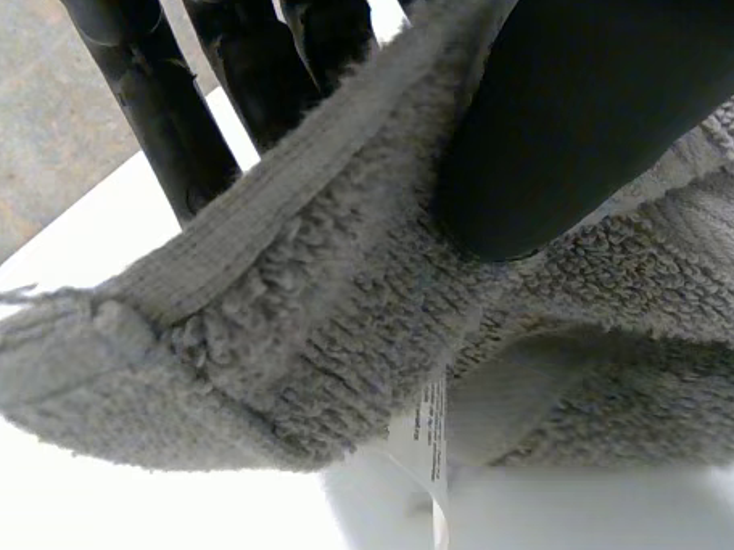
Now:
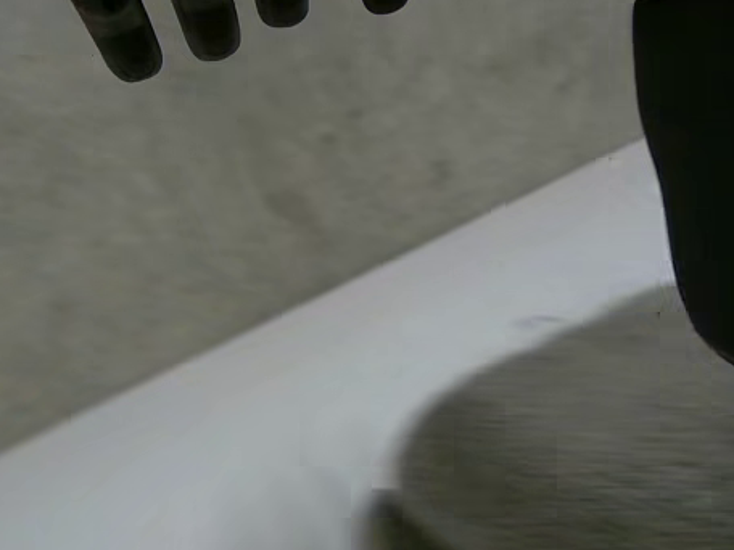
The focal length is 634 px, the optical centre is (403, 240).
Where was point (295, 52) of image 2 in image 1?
out of view
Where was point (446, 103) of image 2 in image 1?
out of view
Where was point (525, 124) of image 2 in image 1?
out of view
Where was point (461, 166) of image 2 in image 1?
out of view
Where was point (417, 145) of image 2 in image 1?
out of view
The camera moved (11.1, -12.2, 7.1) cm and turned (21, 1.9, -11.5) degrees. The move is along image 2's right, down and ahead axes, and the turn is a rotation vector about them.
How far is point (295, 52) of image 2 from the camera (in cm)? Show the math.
Match in image 1: out of view, so can't triangulate
Estimated depth ~ 65.5 cm
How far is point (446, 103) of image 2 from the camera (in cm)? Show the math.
Match in image 1: out of view, so can't triangulate
Estimated depth ~ 73.4 cm
